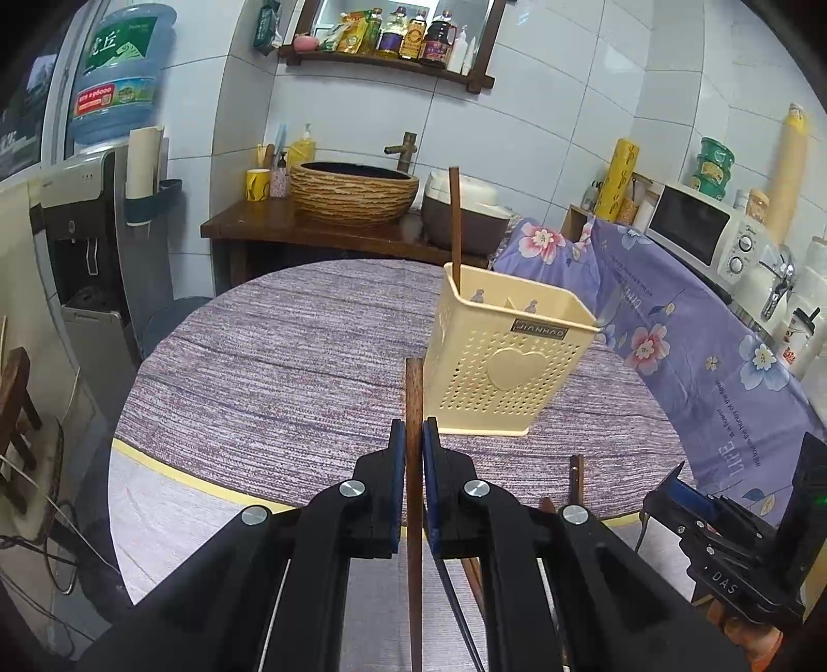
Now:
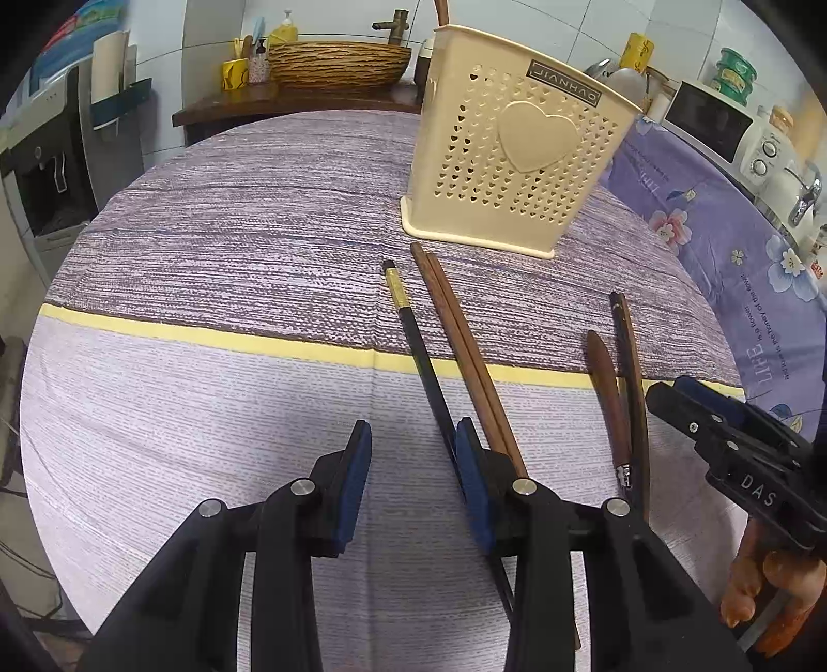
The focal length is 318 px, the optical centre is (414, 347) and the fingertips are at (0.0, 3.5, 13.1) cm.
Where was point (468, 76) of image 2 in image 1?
[467, 337]
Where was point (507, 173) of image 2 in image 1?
[492, 391]
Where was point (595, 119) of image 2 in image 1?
[561, 347]
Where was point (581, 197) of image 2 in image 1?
[549, 393]
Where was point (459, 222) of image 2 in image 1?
[456, 421]
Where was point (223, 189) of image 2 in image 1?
[269, 366]
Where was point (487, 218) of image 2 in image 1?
[476, 418]
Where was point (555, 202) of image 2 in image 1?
[528, 402]
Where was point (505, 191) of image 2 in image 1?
[490, 401]
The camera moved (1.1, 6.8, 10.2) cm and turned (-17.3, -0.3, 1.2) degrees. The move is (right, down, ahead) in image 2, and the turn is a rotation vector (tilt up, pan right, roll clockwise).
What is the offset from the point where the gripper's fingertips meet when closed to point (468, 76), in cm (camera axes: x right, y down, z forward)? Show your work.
Match in image 1: (467, 337)
Lens distortion: too large to triangulate
Depth ≈ 12.5 cm
Right of the camera ≈ 3.0 cm
Down from the camera ≈ -14.9 cm
Offset = (right, down, depth) − fingertips = (3.0, -14.9, 12.5) − (0.0, 3.5, 13.1) = (3.0, -18.4, -0.6) cm
Between the fingers? no
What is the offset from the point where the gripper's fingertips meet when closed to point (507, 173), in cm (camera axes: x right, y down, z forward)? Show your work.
Match in image 1: (492, 391)
Lens distortion: too large to triangulate
Depth ≈ 18.0 cm
Right of the camera ≈ 6.1 cm
Down from the camera ≈ -11.4 cm
Offset = (right, down, depth) − fingertips = (6.1, -11.4, 18.0) − (0.0, 3.5, 13.1) = (6.1, -14.9, 4.9) cm
Between the fingers? no
